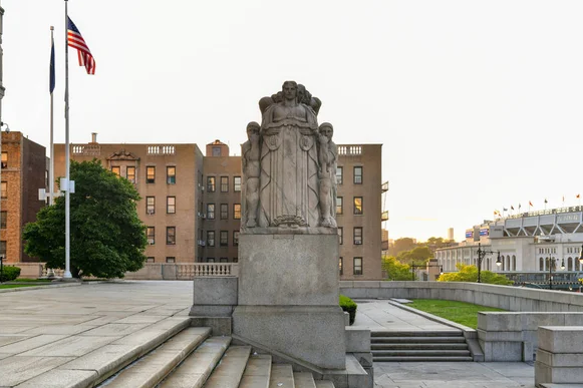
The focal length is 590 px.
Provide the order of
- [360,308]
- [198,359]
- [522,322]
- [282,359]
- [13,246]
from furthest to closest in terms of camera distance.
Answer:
[13,246] > [360,308] > [522,322] > [282,359] > [198,359]

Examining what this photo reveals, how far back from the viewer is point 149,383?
6339 mm

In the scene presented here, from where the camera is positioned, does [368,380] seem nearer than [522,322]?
Yes

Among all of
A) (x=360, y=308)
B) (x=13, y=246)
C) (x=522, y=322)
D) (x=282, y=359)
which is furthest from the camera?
(x=13, y=246)

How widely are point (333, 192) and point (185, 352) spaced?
4.42 meters

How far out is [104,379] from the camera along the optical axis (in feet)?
20.0

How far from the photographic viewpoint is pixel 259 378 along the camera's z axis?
28.4 ft

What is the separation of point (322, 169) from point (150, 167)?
56494 mm

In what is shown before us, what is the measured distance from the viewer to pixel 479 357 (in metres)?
16.6

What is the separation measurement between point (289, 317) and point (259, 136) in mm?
3476

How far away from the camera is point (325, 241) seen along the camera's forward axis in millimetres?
10825

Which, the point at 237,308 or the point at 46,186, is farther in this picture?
the point at 46,186

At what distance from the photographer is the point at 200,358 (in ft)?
28.0

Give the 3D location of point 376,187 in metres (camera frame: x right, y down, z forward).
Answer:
(9.63, -0.68, 66.42)

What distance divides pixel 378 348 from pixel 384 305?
1233 centimetres

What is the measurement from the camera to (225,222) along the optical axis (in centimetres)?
6973

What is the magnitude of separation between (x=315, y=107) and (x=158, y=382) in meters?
6.86

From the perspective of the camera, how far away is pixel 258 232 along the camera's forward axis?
10.9 m

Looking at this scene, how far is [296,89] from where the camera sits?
448 inches

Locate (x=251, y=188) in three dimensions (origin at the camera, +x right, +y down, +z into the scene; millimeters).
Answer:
(-764, -96, 11192)

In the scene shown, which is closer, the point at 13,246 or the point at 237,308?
the point at 237,308

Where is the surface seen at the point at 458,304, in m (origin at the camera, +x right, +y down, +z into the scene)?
(8.28, 5.49, 29.28)

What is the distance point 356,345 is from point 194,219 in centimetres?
5414
